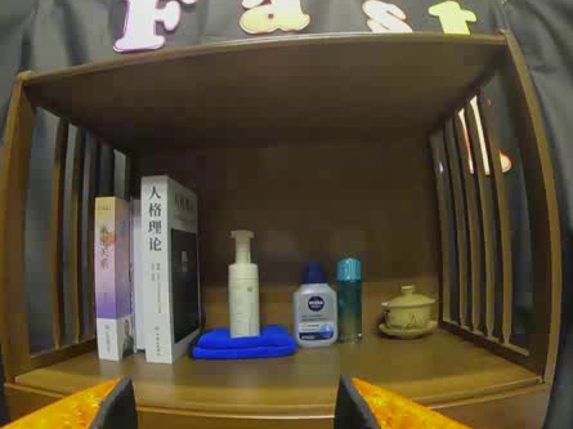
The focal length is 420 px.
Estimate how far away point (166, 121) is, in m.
0.59
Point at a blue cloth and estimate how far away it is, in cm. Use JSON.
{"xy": [273, 343], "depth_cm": 52.2}
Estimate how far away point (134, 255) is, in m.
0.53
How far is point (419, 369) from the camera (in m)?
0.41
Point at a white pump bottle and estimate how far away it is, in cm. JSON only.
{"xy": [240, 275], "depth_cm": 59.1}
